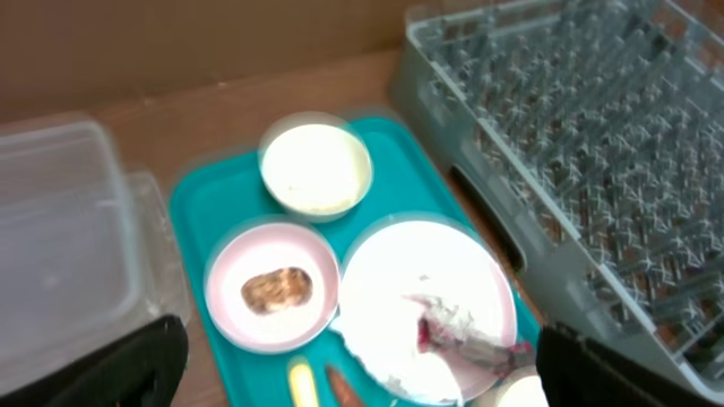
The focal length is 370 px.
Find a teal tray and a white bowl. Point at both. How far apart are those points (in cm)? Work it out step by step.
Teal tray: at (220, 199), depth ≈ 41.6 cm
White bowl: at (315, 163), depth ≈ 43.2 cm
Difference in the image plane ≈ 11.4 cm
Depth difference = 43.2 - 41.6 = 1.6 cm
Total distance = √(difference in the image plane² + depth difference²) = √(11.4² + 1.6²) = 11.5 cm
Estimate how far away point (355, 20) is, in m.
0.526
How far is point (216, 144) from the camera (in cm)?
45.5
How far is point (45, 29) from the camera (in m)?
0.372
